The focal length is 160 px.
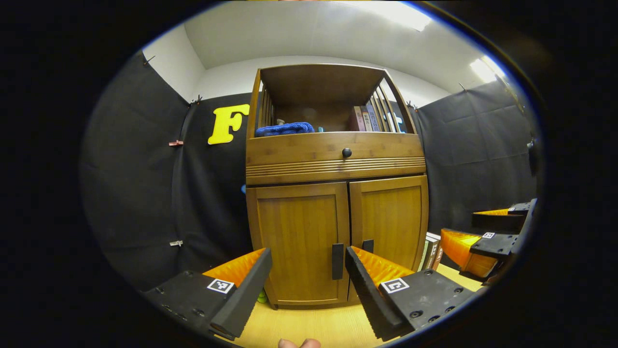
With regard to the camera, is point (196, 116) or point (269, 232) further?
point (196, 116)

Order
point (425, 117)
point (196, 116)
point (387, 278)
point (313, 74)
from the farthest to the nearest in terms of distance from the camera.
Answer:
point (425, 117) > point (196, 116) > point (313, 74) > point (387, 278)

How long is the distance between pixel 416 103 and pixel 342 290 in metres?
1.742

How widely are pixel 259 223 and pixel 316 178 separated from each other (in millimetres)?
205

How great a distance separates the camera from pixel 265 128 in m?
0.477

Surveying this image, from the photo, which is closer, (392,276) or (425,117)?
(392,276)

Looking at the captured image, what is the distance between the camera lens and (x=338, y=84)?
634 millimetres

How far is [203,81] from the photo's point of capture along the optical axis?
3.081 ft

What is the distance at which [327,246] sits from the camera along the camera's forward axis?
14.97 inches

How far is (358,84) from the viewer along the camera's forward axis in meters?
0.619

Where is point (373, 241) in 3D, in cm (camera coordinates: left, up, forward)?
(-17.8, -19.9, 36.3)

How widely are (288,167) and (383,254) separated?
406 millimetres

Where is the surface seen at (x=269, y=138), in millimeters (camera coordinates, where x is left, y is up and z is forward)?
(111, 125, 419)

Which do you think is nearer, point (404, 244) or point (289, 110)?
point (404, 244)

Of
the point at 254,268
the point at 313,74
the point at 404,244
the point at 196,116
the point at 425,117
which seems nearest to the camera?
the point at 254,268

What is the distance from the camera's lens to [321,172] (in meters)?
0.401

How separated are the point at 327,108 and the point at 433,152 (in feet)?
3.076

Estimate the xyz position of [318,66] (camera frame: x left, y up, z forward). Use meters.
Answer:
(-0.043, 0.547, 0.509)

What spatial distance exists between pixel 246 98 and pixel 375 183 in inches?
39.36

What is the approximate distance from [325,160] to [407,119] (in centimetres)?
35.9

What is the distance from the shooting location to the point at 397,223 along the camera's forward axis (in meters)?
0.381

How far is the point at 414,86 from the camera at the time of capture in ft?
3.700

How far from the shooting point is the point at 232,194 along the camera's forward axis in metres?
0.789
